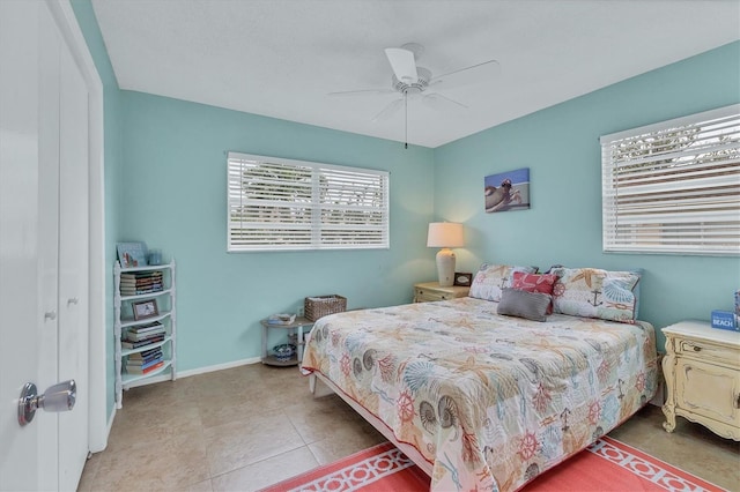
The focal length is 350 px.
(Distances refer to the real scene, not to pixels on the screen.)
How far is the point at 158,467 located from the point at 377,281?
2.95 m

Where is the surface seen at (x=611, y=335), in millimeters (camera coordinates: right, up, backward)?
(1621, -602, -2340)

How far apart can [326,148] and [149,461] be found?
3264mm

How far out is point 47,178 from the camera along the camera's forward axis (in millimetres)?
1356

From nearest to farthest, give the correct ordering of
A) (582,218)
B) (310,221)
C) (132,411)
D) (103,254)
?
(103,254) < (132,411) < (582,218) < (310,221)

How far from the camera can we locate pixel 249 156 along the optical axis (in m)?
3.58

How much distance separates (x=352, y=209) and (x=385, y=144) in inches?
39.4

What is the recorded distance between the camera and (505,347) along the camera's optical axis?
6.85 ft

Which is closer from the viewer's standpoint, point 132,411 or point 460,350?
point 460,350

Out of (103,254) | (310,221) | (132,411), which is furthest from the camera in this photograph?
(310,221)

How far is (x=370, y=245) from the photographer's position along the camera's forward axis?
447 centimetres

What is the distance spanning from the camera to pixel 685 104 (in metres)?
2.61

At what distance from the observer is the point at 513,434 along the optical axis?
64.7 inches

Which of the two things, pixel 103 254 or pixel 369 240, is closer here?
pixel 103 254

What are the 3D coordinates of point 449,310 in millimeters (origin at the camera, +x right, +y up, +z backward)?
(712, -577, -3129)

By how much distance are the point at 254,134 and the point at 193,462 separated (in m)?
2.93

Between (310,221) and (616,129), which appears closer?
(616,129)

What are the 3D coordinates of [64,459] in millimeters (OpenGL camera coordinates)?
(-1361, -949, -1549)

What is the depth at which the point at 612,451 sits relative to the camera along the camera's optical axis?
210 centimetres

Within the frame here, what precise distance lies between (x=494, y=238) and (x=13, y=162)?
4.10 m

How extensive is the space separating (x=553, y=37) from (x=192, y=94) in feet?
9.71

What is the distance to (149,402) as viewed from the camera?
9.08 feet

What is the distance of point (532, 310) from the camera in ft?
9.12
